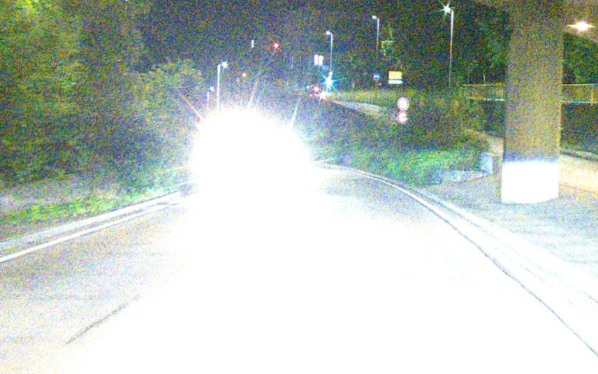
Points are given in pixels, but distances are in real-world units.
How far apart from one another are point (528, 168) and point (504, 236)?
7.61 metres

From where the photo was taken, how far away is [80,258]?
15.7 m

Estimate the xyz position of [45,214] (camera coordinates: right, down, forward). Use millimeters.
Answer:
(-4724, 489, 21749)

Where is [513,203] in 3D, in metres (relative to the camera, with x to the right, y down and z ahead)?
(5.07, 0.38, 26.42)

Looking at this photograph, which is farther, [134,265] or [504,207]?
[504,207]

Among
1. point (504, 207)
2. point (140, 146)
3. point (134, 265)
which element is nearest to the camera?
point (134, 265)

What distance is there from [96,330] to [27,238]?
336 inches

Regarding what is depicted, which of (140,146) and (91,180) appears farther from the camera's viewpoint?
(140,146)

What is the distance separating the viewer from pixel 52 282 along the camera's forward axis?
1305 centimetres

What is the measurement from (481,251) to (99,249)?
223 inches

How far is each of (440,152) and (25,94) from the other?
87.5 ft

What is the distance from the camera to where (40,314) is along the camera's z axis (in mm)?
10517

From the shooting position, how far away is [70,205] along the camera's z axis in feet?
78.9

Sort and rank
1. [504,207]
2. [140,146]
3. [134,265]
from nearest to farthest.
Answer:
1. [134,265]
2. [504,207]
3. [140,146]

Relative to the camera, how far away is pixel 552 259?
46.6 ft

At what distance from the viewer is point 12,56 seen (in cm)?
1874

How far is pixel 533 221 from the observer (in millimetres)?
20548

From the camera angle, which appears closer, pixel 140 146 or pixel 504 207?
pixel 504 207

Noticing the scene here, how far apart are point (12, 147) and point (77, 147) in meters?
6.20

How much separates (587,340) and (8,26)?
40.0 feet

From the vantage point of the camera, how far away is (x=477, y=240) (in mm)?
18497

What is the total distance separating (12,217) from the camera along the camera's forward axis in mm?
19876

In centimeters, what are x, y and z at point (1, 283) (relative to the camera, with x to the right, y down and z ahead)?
(-329, 101, 1296)
